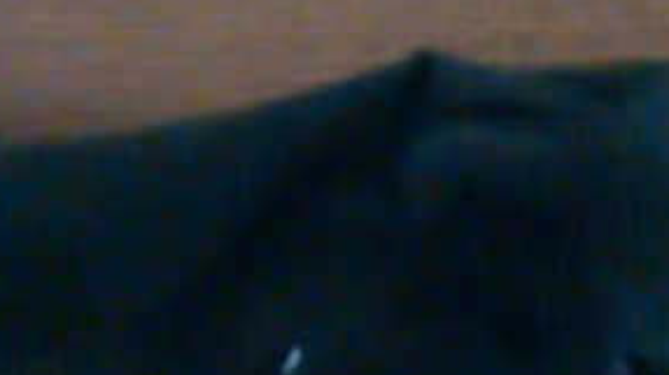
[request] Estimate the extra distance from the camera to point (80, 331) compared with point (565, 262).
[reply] Approximately 0.9 in
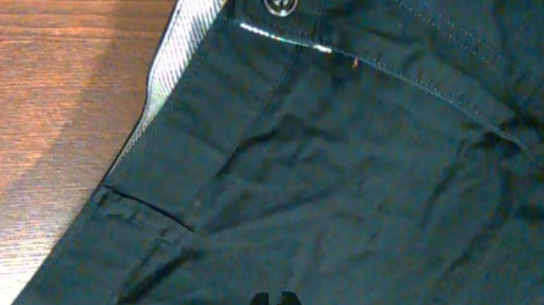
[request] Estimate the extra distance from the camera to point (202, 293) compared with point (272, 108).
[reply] Approximately 1.3 in
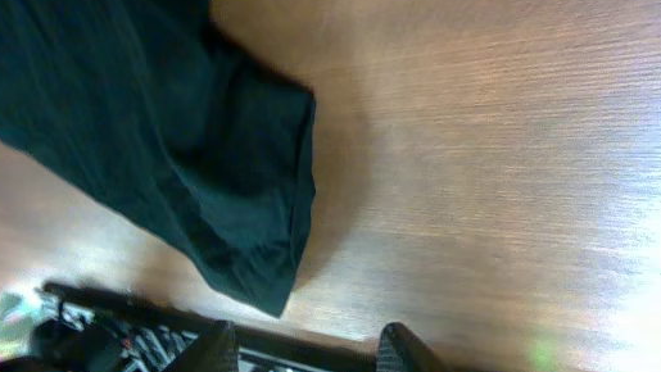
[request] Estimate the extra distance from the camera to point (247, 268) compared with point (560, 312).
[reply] Approximately 2.1 in
